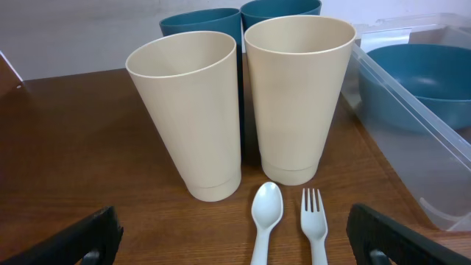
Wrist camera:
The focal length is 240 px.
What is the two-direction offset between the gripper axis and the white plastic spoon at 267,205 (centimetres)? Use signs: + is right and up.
(3, -11)
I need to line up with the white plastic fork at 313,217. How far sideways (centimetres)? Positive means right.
8
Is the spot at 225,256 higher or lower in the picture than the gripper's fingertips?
lower
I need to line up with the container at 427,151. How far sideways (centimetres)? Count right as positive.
16
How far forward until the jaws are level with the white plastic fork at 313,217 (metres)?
0.11
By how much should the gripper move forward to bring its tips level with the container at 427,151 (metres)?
0.10
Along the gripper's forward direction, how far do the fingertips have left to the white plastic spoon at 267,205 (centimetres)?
13
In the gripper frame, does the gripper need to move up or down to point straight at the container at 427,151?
down
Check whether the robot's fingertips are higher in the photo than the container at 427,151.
no
